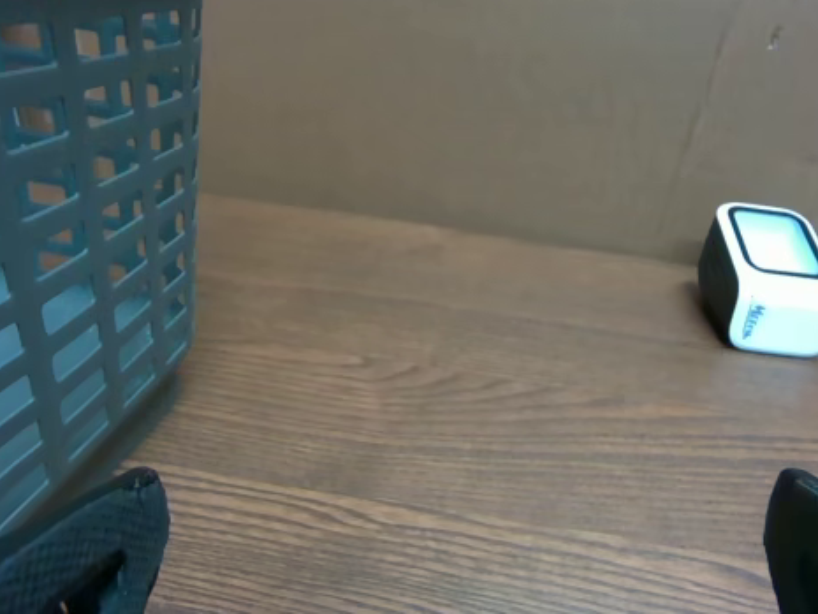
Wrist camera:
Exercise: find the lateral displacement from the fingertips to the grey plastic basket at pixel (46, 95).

5.2 inches left

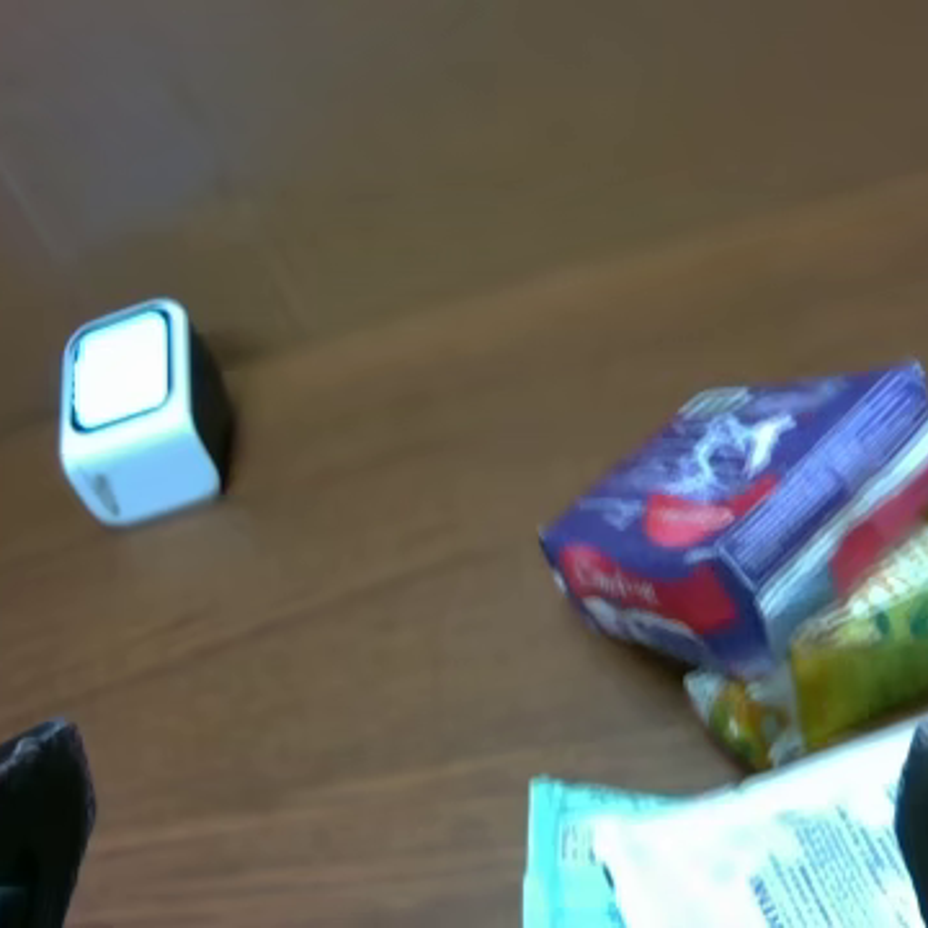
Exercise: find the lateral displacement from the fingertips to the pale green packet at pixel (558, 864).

0.9 inches right

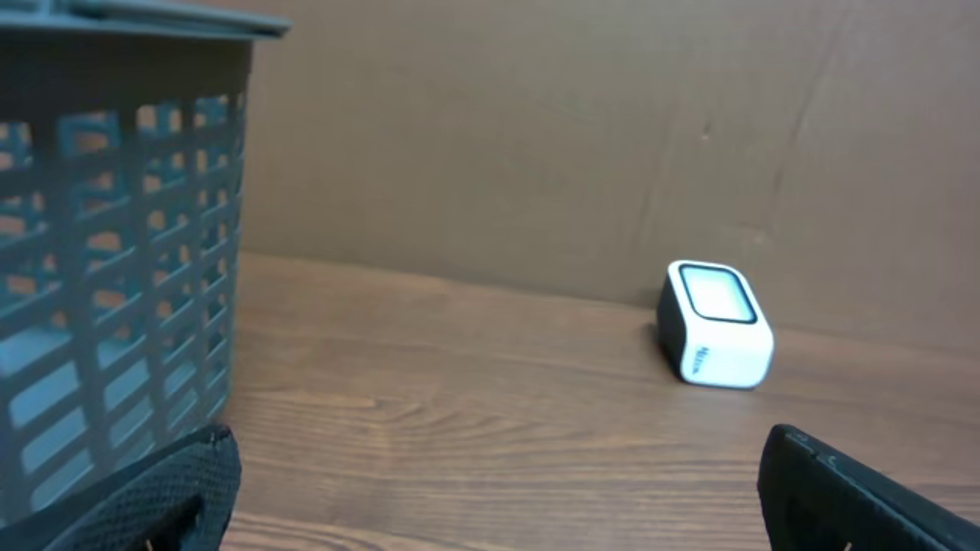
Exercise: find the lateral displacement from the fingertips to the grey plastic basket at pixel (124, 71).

5.4 inches left

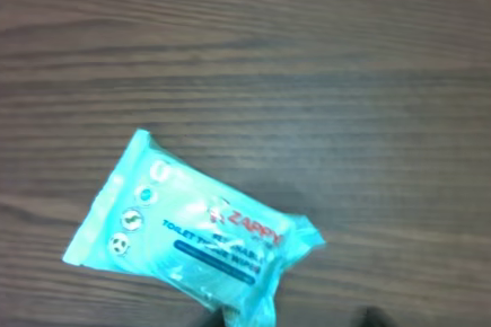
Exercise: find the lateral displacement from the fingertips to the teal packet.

2.7 inches left

